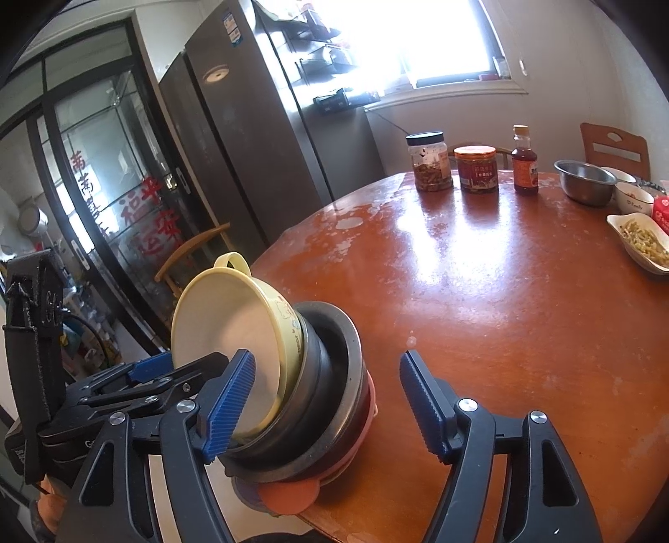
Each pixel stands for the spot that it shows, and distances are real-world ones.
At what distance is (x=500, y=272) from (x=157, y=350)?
1852 mm

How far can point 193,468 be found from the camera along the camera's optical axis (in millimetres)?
48

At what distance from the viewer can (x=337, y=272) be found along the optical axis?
15.76 inches

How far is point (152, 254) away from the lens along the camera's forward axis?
4.384ft

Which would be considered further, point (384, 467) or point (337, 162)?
point (337, 162)

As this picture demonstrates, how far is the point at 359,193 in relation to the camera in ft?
2.292

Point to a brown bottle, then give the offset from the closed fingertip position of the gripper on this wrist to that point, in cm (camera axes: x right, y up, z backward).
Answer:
[524,161], offset (39.5, 29.1, -23.7)

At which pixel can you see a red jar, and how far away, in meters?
(476, 169), 0.446 meters

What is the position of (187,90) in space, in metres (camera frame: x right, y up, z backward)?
(-0.798, 1.099, -0.961)

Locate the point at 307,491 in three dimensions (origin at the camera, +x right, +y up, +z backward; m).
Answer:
(-0.014, -0.130, -0.124)

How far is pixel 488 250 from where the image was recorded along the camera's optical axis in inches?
12.52

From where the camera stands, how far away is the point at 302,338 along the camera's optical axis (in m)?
0.151

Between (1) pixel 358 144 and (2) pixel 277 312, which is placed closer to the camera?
(2) pixel 277 312

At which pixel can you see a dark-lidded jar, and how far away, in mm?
(430,163), 514 mm

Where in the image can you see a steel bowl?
(585, 181)

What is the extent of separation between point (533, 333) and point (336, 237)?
39.0 cm

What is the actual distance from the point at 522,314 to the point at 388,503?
0.222 metres

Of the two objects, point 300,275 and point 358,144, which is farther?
point 358,144

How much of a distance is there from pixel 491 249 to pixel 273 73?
3.105ft

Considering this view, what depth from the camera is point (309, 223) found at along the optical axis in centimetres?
61.8

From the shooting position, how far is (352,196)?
0.697 metres
